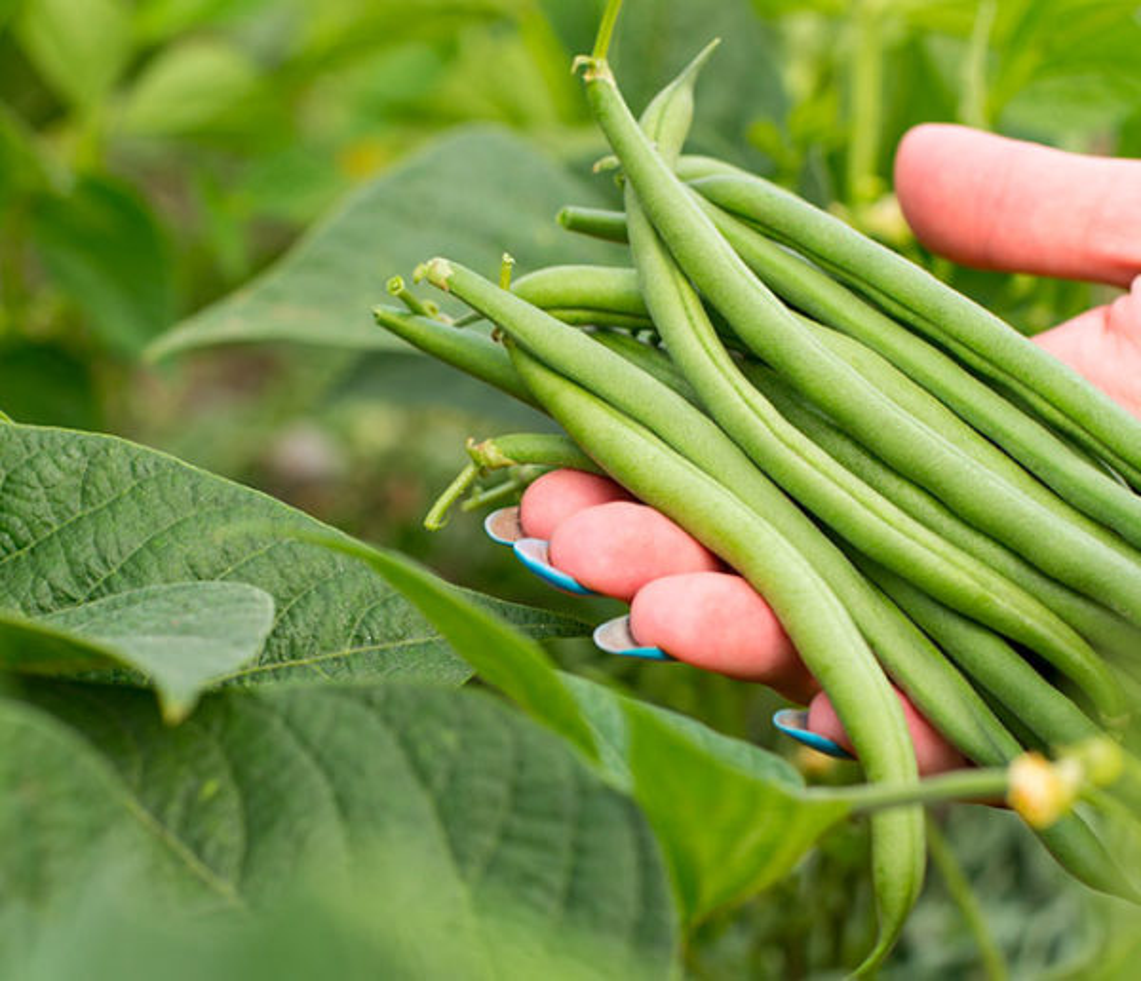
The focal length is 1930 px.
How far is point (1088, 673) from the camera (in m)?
0.34
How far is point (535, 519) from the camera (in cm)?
37.2
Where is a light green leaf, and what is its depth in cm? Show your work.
Position in the image: (647, 755)
Endpoints: (316, 538), (795, 862)
Apparent size = √((795 - 316)² + (862 - 538)²) = 578 px
True size ≈ 8.5 cm
Depth = focal length · true size / apparent size = 1930 · 8.5 / 578 = 28.4 cm
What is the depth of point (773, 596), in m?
0.34
